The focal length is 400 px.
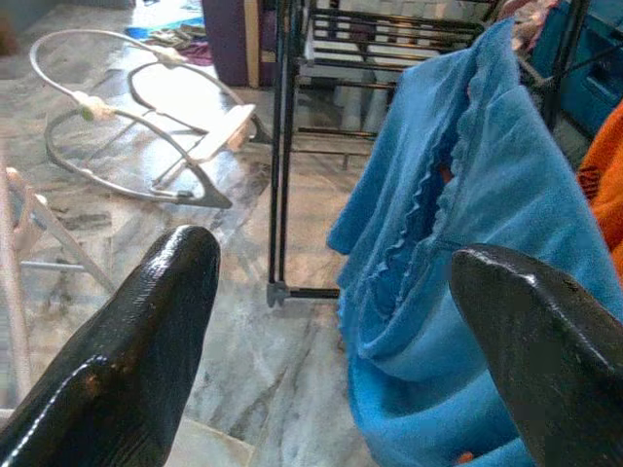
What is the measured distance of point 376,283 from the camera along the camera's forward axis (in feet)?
1.230

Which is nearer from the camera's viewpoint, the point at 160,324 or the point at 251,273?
the point at 160,324

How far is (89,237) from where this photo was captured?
1.046 meters

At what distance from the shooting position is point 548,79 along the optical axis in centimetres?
79.8

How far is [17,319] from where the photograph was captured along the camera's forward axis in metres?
0.557

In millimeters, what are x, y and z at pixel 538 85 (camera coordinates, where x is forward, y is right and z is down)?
(813, 468, -307)

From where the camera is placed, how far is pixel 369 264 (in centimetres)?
40.1

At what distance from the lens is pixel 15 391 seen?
76.5cm

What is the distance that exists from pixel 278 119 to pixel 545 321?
76.4 centimetres

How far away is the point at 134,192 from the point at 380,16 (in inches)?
32.90

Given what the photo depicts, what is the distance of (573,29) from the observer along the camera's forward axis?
2.491ft

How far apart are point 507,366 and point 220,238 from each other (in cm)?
105.6

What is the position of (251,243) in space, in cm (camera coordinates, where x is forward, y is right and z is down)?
(109.0, -17.3, 3.2)

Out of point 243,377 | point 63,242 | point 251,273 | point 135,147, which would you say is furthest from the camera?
point 135,147

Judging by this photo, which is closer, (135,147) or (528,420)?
(528,420)

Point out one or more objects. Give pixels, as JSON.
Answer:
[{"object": "blue garment", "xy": [458, 215]}]

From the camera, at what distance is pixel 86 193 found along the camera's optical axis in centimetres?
116.6
